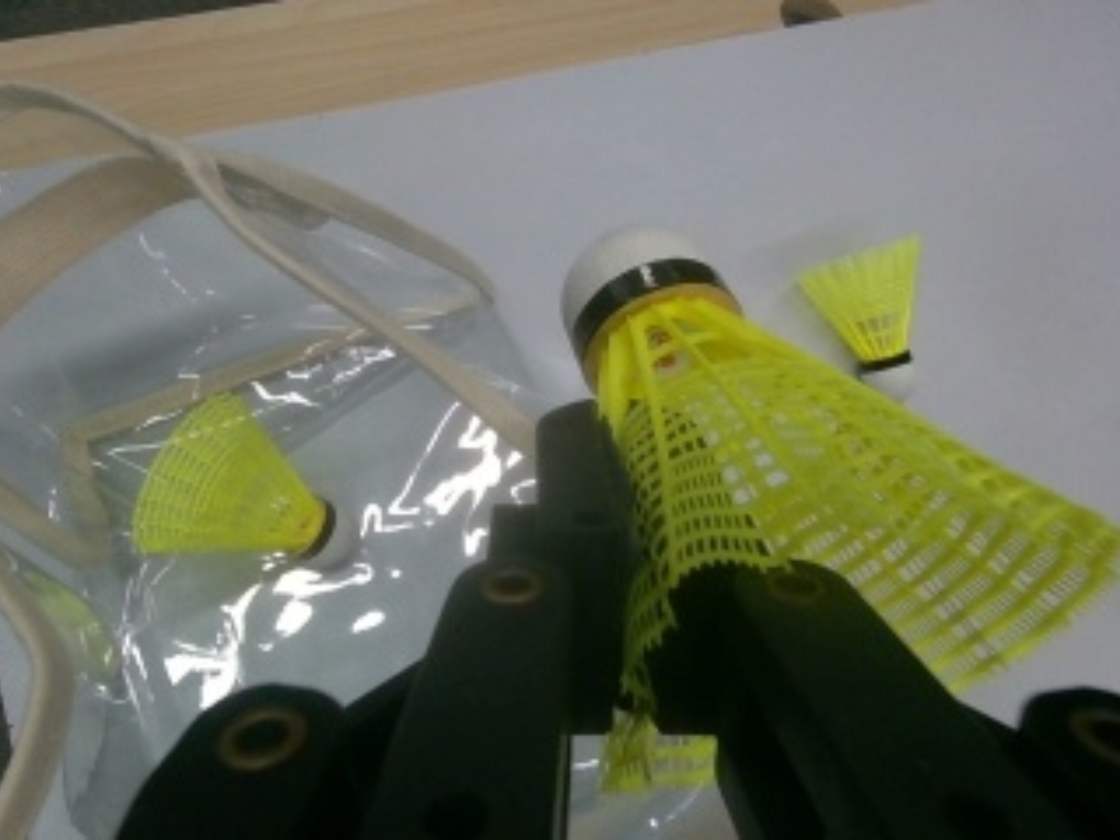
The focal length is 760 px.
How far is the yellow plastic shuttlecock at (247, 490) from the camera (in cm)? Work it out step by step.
Physical size: about 5.3 cm
Opposite edges: (242, 552), (254, 416)
Size in the image = sqrt((254 - 242)^2 + (552 - 416)^2) = 137 px
Distance from the camera = focal length * physical size / size in the image = 760 * 5.3 / 137 = 29.4 cm
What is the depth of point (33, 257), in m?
0.264
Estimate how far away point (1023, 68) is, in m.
0.520
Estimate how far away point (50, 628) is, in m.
0.148
